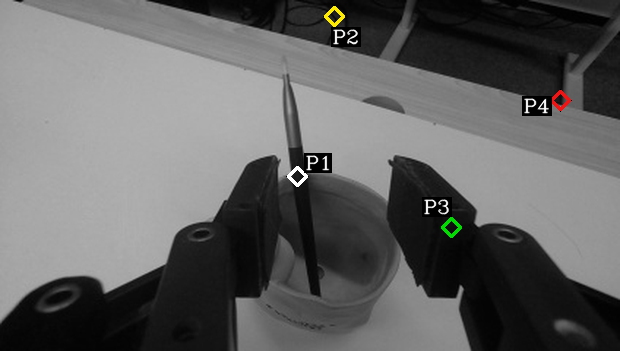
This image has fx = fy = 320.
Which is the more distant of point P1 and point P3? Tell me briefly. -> point P1
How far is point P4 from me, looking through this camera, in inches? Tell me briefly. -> Estimated at 51.3 inches.
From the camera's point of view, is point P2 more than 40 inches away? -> yes
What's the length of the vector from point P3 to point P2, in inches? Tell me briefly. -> approx 69.7 inches
